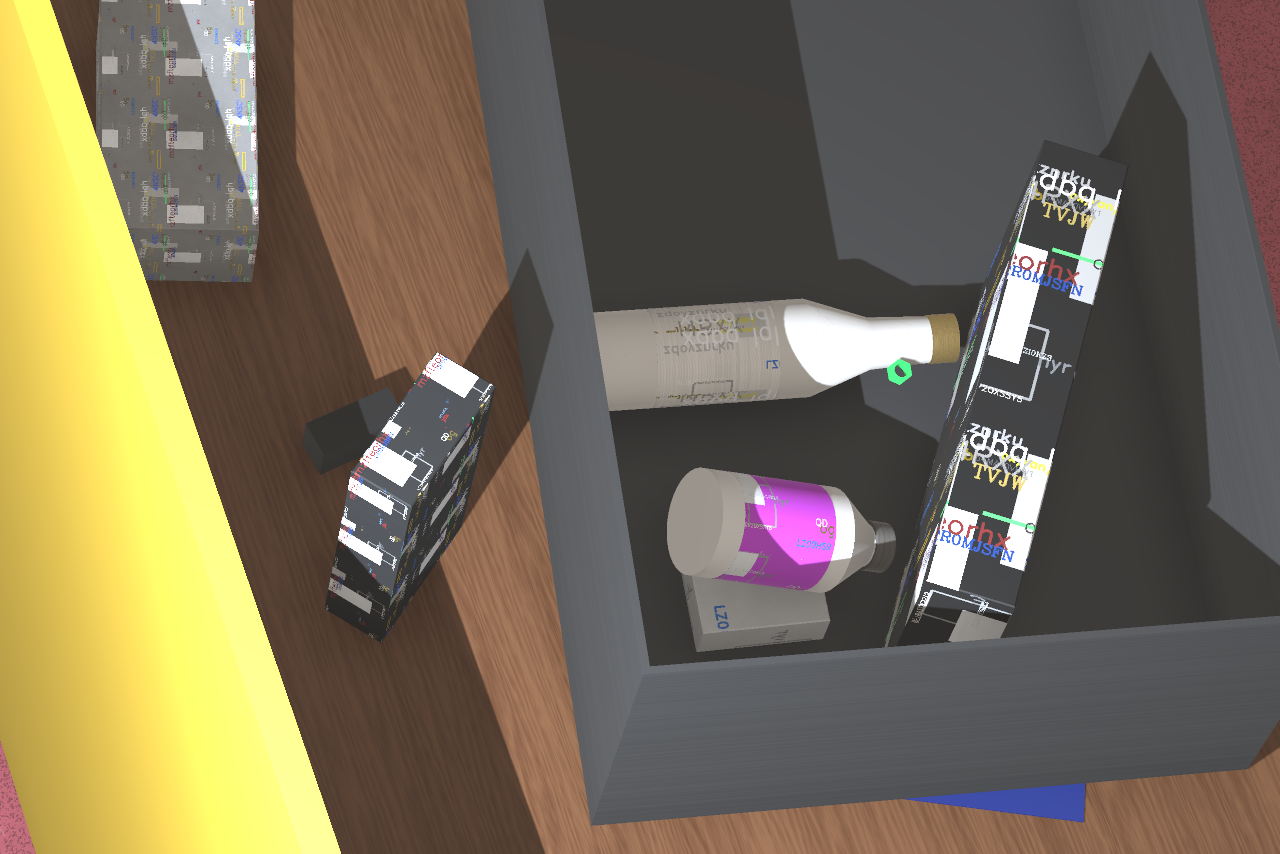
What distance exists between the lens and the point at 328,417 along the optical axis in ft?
9.554

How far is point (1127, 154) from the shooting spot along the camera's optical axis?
3.062 meters

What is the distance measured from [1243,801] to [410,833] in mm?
500

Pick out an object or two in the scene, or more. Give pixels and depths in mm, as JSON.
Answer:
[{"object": "box", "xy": [182, 133], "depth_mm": 2940}, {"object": "block", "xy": [347, 430], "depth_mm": 2910}]

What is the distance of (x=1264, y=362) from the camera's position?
2822 mm

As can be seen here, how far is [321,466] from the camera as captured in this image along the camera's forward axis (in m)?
2.915

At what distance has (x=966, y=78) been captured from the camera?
310.9 cm

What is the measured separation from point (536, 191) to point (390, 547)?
24.7 cm

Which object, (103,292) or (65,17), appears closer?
(103,292)

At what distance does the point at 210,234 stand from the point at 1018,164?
52.5 cm

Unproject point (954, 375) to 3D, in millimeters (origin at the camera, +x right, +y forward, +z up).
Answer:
(194, 3011, 32)

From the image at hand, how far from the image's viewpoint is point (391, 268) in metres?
2.995

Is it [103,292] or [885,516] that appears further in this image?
[885,516]

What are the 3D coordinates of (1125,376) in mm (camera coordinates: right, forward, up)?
(301, 3028, 31)

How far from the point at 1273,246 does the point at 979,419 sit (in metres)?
1.277

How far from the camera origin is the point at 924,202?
120.62 inches

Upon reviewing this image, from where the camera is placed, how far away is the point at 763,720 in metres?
2.738
